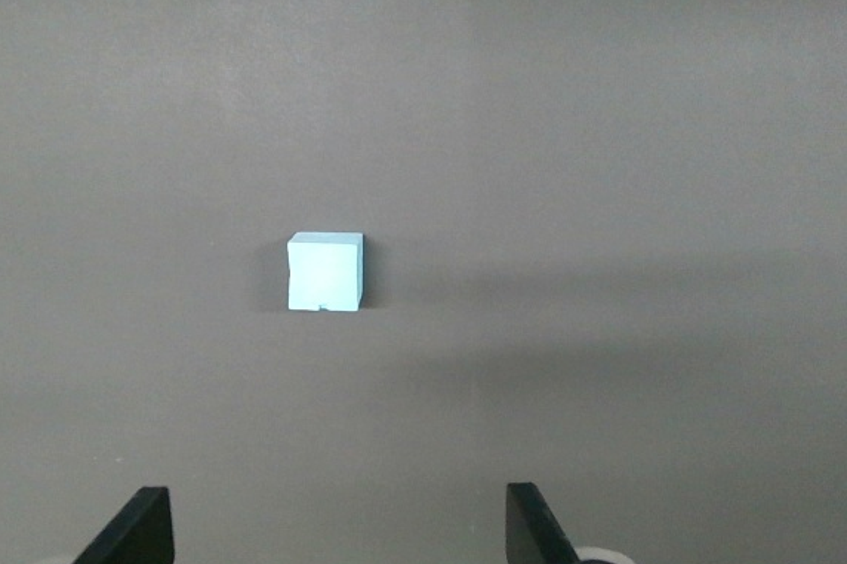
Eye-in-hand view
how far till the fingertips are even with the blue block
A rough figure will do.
About 33cm.
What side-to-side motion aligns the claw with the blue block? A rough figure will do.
From here, 4cm left.
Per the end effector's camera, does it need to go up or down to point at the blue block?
Up, in the camera frame.
